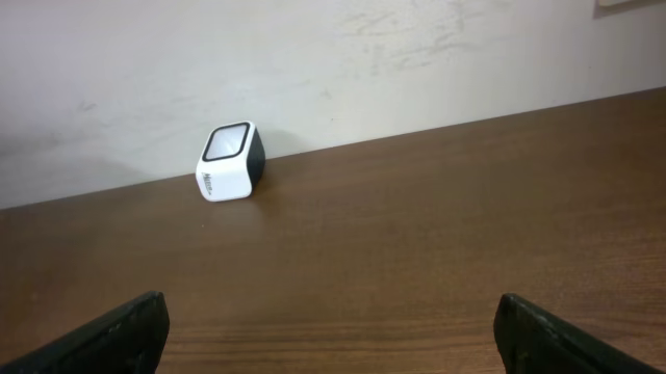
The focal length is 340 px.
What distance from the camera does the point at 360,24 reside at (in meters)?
0.534

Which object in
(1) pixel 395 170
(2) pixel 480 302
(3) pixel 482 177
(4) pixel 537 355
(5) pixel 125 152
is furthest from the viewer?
(5) pixel 125 152

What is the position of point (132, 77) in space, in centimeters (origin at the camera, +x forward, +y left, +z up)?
(61.0, 35.9, 19.7)

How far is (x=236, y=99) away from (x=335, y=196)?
281 millimetres

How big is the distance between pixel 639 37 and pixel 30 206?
1.208m

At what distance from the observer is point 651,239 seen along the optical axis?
292mm

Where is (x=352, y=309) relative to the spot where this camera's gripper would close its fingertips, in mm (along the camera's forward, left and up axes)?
(211, -20, -77)

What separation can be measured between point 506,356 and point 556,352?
0.072ft

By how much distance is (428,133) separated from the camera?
590 mm

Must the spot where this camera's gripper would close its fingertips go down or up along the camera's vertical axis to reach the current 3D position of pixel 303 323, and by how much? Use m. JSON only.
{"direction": "down", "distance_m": 0.090}

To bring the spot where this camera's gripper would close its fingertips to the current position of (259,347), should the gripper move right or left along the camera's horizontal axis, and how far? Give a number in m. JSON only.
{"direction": "left", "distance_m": 0.061}

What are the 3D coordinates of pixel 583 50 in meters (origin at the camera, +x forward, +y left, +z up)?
(0.524, -0.397, 0.213)

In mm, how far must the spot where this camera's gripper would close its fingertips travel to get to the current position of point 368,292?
235

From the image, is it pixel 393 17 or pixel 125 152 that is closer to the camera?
pixel 393 17

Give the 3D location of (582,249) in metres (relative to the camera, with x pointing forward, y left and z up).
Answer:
(0.300, -0.227, -0.058)

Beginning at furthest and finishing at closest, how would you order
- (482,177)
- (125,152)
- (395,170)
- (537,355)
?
(125,152)
(395,170)
(482,177)
(537,355)

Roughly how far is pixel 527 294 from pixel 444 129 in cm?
36.6

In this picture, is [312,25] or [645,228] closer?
[645,228]

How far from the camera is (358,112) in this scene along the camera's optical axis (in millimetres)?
605

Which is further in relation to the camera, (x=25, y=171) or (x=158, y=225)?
(x=25, y=171)

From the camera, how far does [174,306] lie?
1.190ft

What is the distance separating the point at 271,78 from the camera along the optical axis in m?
0.588

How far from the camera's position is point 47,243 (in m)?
0.574

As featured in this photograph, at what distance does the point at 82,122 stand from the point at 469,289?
748 mm

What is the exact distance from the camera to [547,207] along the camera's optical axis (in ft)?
1.174

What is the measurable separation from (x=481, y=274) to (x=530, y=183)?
0.537 feet

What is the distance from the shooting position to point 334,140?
2.084 ft
